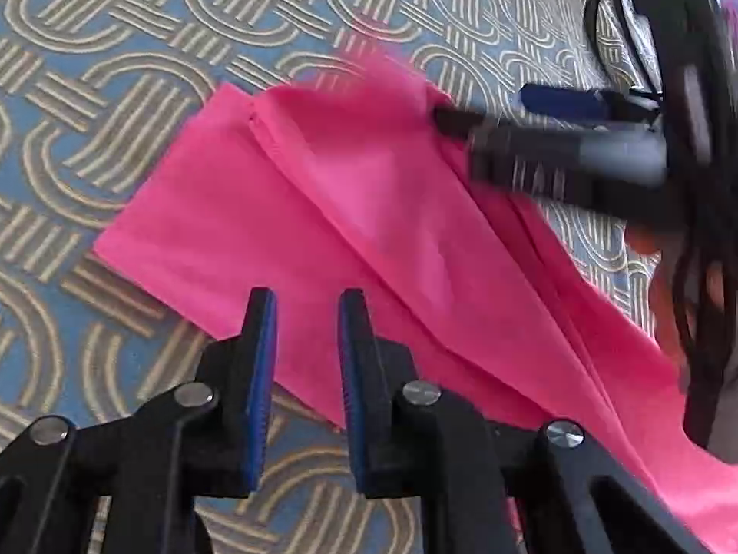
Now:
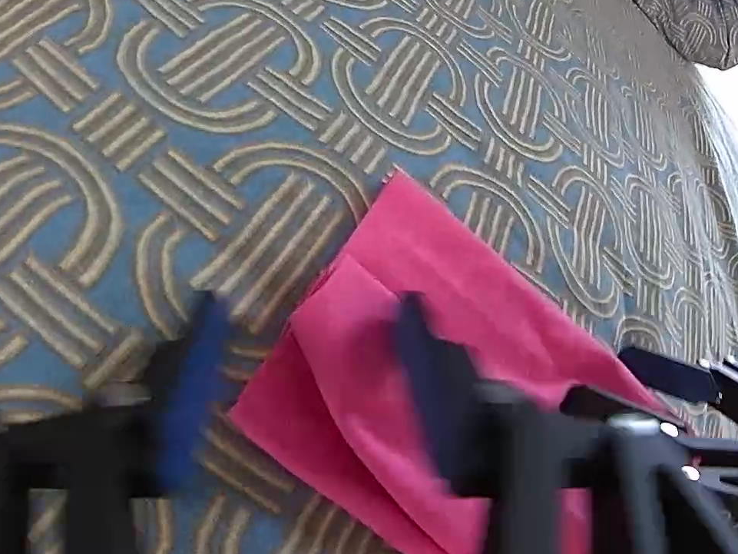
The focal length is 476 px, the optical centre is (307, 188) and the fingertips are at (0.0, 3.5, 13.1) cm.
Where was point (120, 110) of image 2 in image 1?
[9, 50]
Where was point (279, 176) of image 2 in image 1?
[135, 77]
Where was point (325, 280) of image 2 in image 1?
[178, 149]
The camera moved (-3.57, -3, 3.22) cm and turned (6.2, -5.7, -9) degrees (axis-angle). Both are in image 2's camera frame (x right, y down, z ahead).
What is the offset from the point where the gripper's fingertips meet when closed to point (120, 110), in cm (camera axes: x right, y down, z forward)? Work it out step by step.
Match in image 1: (9, 50)
Lens distortion: too large to triangulate
Estimated depth ≈ 14.6 cm
Right of the camera ≈ -6.1 cm
Down from the camera ≈ -2.6 cm
Offset = (right, down, depth) - fingertips = (-6.1, -2.6, 14.6) - (0.0, 3.5, 13.1) = (-6.1, -6.1, 1.5) cm
Between the fingers? no
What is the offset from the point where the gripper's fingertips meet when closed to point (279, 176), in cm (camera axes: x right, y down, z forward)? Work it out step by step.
Match in image 1: (135, 77)
Lens distortion: too large to triangulate
Estimated depth ≈ 15.9 cm
Right of the camera = (x - centre x) × depth / focal length = (279 - 307) × 15.9 / 476 = -0.9 cm
Down from the camera = (y - centre y) × depth / focal length = (176 - 188) × 15.9 / 476 = -0.4 cm
Offset = (right, down, depth) - fingertips = (-0.9, -0.4, 15.9) - (0.0, 3.5, 13.1) = (-0.9, -3.9, 2.8) cm
Between the fingers? no
